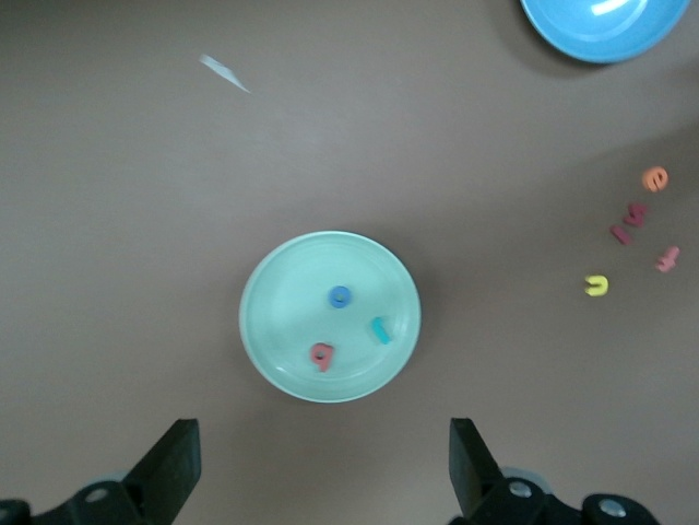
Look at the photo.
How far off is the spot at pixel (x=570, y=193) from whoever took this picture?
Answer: 491 mm.
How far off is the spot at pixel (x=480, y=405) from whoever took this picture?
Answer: 530 mm.
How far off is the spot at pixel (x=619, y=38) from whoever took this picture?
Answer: 454 mm.
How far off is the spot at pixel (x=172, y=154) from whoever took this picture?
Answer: 446 mm.
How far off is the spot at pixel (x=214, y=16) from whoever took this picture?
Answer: 426 mm.
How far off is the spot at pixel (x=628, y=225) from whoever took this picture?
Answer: 504 mm.
